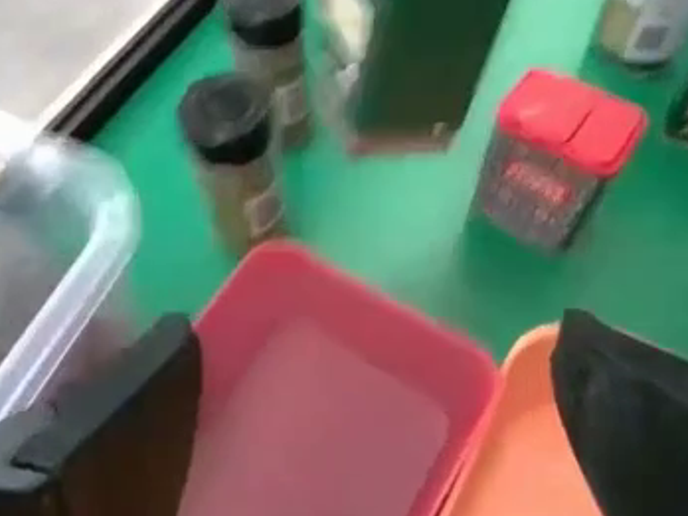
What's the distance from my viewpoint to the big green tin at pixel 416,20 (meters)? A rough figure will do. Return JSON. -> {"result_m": 0.18}
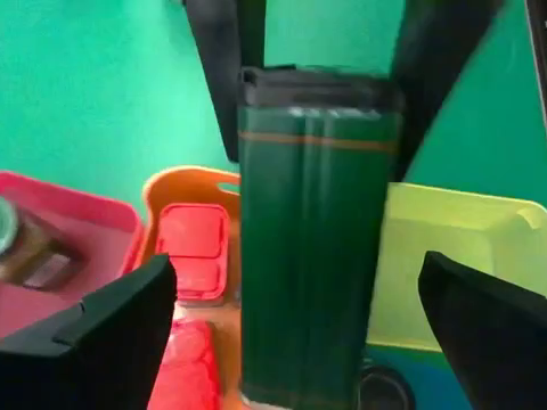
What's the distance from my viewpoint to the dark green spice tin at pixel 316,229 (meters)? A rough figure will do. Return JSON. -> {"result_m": 0.07}
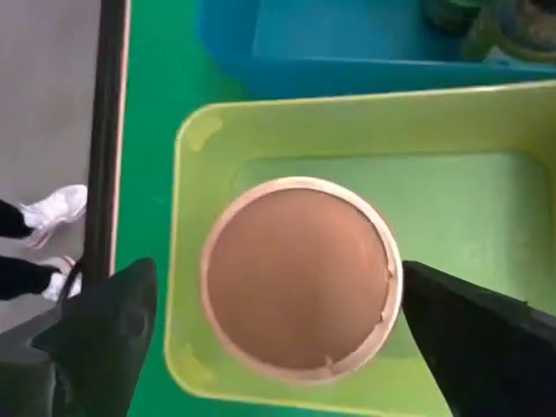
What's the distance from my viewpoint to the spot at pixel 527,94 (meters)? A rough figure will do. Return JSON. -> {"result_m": 0.16}
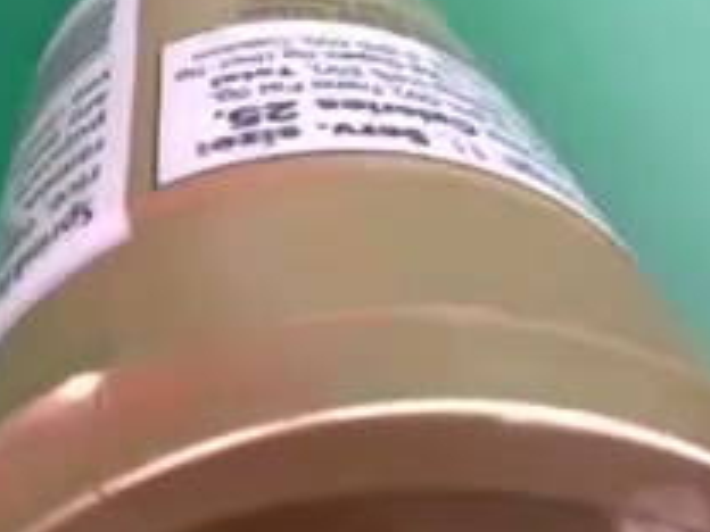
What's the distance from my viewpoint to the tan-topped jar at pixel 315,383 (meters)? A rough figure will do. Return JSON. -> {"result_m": 0.06}
